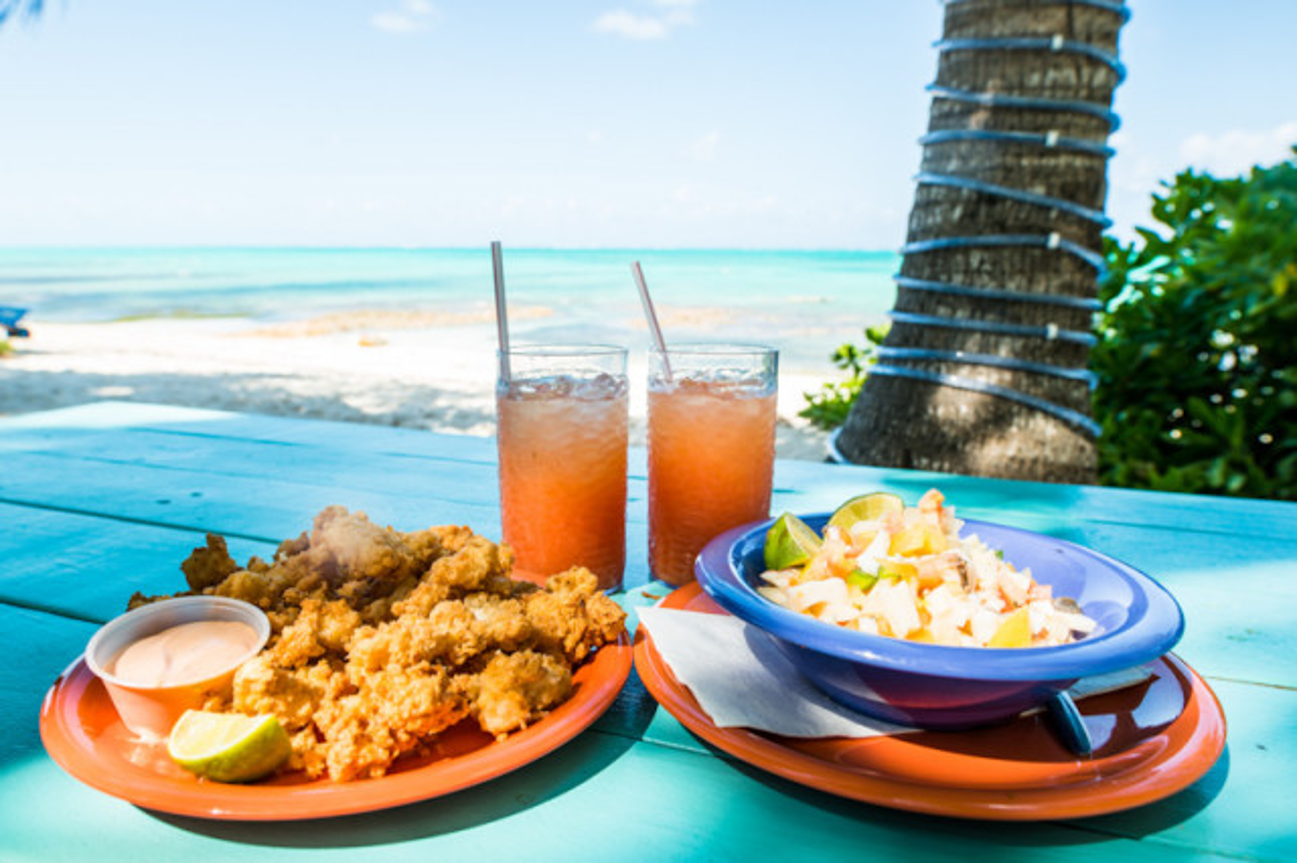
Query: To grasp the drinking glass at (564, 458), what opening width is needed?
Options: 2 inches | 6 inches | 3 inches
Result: 3 inches
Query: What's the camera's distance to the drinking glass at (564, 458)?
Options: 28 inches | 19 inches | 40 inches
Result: 28 inches
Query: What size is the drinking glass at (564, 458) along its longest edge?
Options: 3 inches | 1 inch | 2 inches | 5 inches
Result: 5 inches
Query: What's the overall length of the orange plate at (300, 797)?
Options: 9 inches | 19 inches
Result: 9 inches
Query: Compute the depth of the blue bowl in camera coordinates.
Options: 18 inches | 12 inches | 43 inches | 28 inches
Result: 18 inches
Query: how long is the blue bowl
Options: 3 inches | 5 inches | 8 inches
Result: 8 inches
